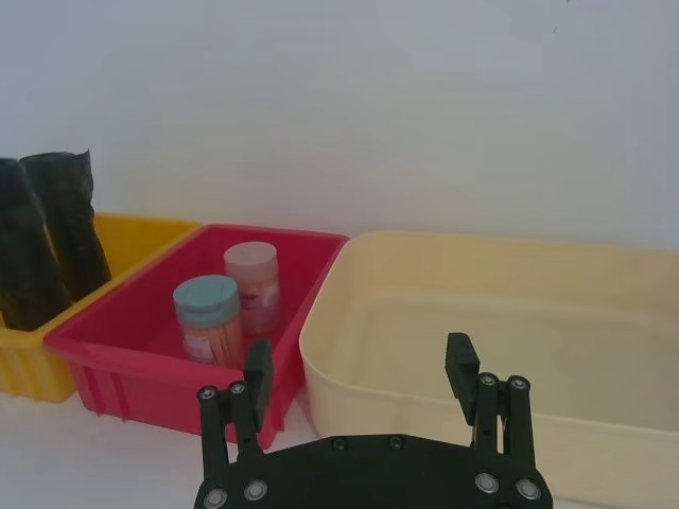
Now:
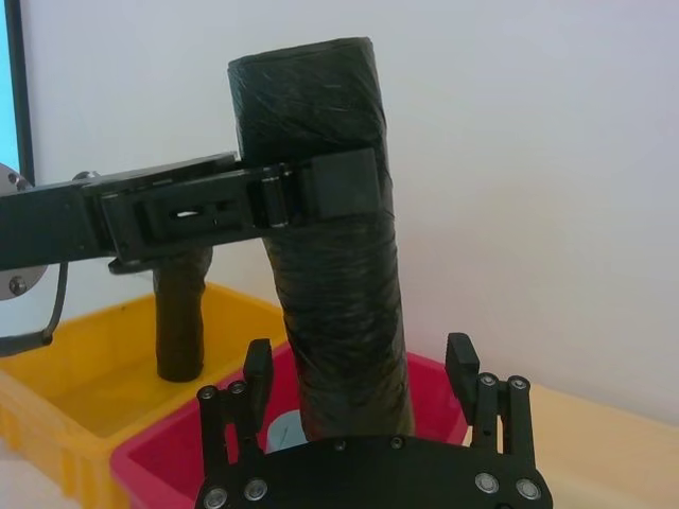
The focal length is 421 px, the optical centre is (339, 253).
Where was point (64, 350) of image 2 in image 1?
out of view
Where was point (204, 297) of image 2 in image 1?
[95, 220]
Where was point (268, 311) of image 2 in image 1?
[161, 222]
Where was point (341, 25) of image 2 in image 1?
out of view
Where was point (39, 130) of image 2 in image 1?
out of view
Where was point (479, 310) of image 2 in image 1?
[342, 185]
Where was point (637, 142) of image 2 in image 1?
[433, 19]
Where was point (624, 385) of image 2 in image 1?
[455, 219]
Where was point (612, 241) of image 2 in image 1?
[429, 106]
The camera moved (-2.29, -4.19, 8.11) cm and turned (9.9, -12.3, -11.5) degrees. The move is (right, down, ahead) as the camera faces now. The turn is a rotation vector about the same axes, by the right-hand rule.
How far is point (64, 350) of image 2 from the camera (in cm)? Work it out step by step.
Same point in image 1: out of view, so can't triangulate
Depth ≈ 39.1 cm
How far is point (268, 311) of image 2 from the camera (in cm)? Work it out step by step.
Same point in image 1: (161, 222)
Lens distortion: small
Corrected for the turn = (161, 222) rotated by (-9.9, 12.3, 11.5) degrees = (262, 270)
Parallax in y = 270 - 311 = -41 px
Pixels from centre = 270 - 253 = 17 px
Depth = (focal length * move down - pixels from centre * move ahead) / parallax = (421 * (-4.19) - 17 * 8.11) / (-41) = (-1763.99 - 137.87) / (-41) = -1901.86 / (-41) = 46.4 cm
